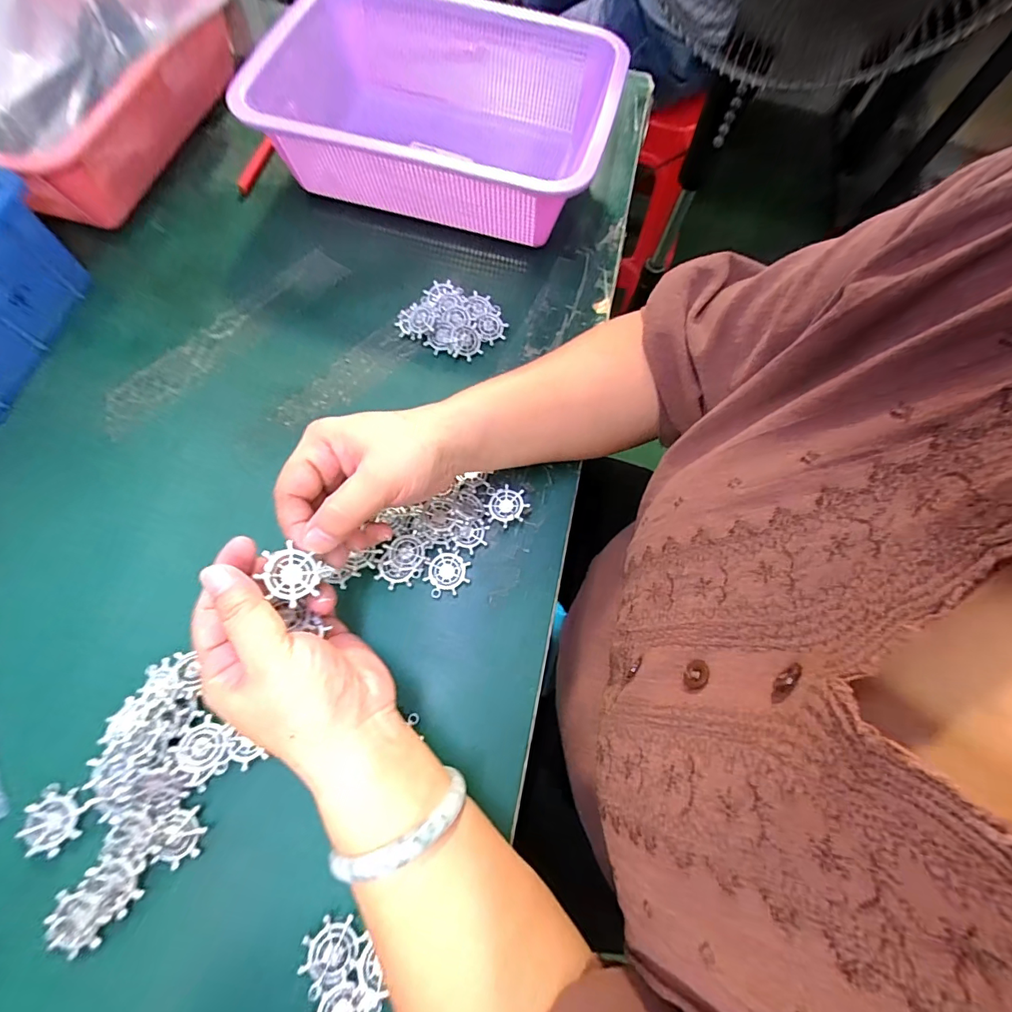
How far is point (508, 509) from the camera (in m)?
0.334
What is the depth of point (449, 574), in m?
0.315
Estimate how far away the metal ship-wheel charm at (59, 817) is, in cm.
26.3
